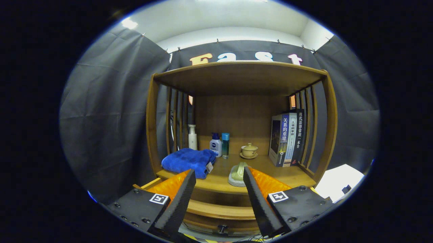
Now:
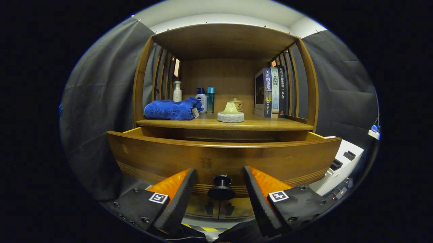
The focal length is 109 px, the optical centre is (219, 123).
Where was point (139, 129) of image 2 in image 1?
hidden
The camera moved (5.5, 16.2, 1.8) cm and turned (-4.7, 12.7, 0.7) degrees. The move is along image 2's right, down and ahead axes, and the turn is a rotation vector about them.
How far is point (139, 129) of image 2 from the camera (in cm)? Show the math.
In image 1: hidden, so can't triangulate
Depth by eye: about 23.0 cm
